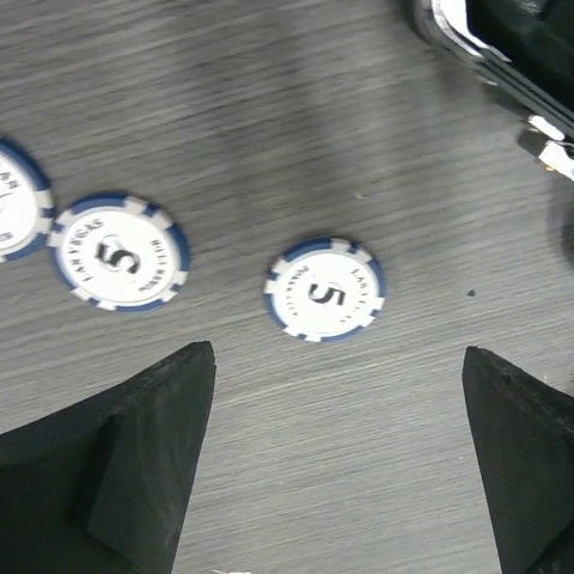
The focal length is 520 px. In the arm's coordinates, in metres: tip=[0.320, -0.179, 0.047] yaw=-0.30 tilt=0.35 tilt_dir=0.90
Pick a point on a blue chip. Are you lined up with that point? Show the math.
Blue chip: pixel (325, 286)
Going straight down, the gripper lands at: (324, 299)
Error right in the picture: about 0.001 m
Error up in the picture: about 0.004 m
Picture right, in the arm's axes = (cos(yaw), sin(yaw)) = (cos(-0.30), sin(-0.30)) = (0.955, -0.296)
Picture up, in the arm's axes = (-sin(yaw), cos(yaw)) = (0.296, 0.955)
Move = error right * picture right + error up * picture up = 0.001 * (0.955, -0.296) + 0.004 * (0.296, 0.955) = (0.002, 0.004) m
Target = tip + move = (0.320, -0.179) + (0.002, 0.004) = (0.322, -0.175) m
Distance to move = sqrt(0.002^2 + 0.004^2) = 0.004 m
Lined up (within 0.02 m)? 0.004 < 0.02, so yes
